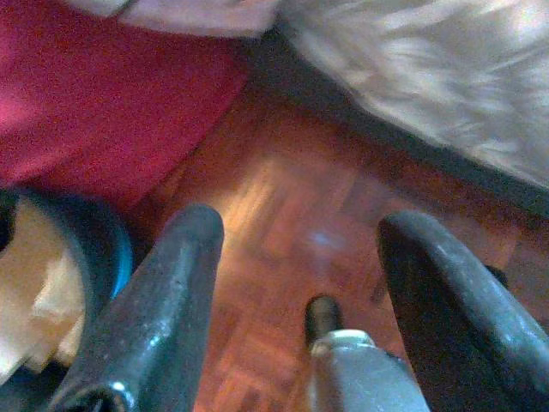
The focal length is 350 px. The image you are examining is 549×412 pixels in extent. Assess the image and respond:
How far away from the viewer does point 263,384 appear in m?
0.633

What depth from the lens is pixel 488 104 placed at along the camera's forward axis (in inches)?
11.21

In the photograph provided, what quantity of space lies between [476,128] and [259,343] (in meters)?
0.503

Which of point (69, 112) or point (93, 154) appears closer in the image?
point (69, 112)

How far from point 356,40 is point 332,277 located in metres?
0.438

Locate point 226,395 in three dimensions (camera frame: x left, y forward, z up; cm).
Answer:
(9.1, 63.3, -34.3)

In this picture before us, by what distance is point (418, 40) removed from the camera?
25.4cm

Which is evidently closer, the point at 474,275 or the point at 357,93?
the point at 474,275

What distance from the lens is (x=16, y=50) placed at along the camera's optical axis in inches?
9.77

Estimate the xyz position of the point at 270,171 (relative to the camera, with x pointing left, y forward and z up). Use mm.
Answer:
(11, 655, 69)

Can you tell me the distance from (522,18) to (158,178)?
486 millimetres

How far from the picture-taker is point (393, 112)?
0.363 metres

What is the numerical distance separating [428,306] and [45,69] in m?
0.317

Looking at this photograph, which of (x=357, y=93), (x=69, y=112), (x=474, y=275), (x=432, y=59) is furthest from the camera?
(x=357, y=93)

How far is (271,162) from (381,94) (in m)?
0.338

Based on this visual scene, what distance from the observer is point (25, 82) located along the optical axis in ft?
0.874

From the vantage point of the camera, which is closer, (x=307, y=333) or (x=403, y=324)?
(x=403, y=324)

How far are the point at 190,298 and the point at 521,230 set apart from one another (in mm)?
704

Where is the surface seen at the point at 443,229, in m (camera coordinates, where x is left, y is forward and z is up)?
(-0.039, 0.079, -0.005)

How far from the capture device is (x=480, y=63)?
24.9 centimetres

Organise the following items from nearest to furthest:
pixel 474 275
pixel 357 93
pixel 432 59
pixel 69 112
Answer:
pixel 474 275, pixel 432 59, pixel 69 112, pixel 357 93

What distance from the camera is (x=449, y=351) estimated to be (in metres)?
0.064

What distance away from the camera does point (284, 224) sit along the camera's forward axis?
25.60 inches
